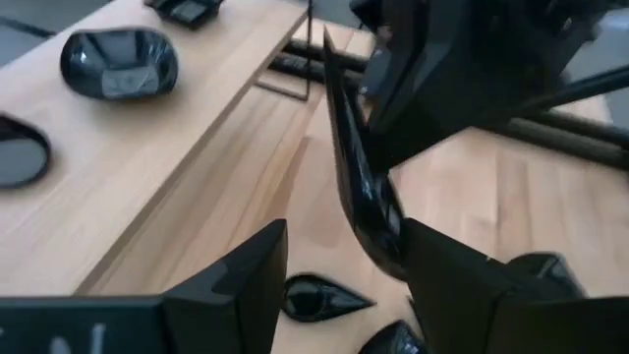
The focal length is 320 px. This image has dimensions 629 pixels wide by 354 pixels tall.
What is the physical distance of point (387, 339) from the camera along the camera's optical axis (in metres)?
0.29

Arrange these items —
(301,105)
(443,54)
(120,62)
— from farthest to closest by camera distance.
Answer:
(301,105) > (120,62) > (443,54)

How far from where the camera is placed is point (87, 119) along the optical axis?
0.25m

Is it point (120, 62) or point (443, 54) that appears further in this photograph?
point (120, 62)

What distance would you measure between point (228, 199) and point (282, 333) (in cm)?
16.7

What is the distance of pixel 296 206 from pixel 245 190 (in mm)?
67

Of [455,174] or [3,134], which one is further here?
[455,174]

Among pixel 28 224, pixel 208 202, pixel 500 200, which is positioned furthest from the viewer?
pixel 500 200

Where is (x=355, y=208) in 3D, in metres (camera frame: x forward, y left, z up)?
(0.117, -0.014, -0.011)

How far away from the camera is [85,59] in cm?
25.5

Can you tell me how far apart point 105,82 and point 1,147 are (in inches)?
3.18

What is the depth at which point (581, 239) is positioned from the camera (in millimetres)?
399

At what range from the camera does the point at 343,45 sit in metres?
0.58

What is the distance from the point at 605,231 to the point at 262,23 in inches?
19.70

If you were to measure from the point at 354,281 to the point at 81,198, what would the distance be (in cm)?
25.8

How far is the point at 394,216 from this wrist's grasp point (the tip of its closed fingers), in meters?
0.02

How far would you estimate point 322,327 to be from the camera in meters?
0.31

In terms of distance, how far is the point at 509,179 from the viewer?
44.5cm

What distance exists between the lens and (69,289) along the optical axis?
0.18m

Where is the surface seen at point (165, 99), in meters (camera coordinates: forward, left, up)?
(0.270, 0.129, 0.068)

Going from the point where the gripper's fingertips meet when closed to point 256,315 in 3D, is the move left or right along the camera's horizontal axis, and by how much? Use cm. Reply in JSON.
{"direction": "left", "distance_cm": 2.4}

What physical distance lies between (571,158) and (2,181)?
0.65 meters

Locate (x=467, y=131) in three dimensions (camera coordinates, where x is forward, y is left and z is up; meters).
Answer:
(0.493, -0.234, 0.076)

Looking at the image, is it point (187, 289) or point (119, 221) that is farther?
point (119, 221)

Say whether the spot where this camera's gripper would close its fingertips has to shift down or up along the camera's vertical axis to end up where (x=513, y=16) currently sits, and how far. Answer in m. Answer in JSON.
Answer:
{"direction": "up", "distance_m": 0.073}

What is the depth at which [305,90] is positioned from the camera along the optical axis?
20.21 inches

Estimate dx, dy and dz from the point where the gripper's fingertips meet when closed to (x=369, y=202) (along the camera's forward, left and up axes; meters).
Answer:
(0.006, -0.009, 0.011)
